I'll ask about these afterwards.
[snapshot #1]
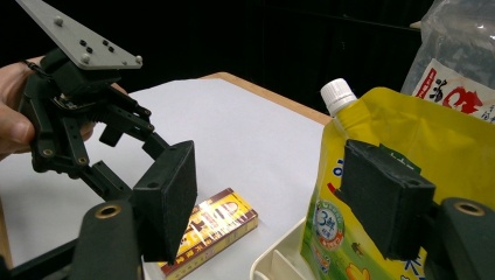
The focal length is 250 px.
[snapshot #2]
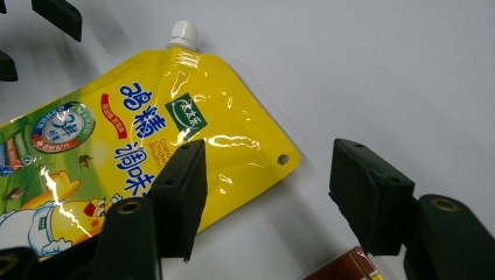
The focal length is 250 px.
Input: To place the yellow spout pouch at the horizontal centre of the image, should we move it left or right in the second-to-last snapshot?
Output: left
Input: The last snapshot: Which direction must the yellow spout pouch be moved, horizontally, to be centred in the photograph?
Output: right
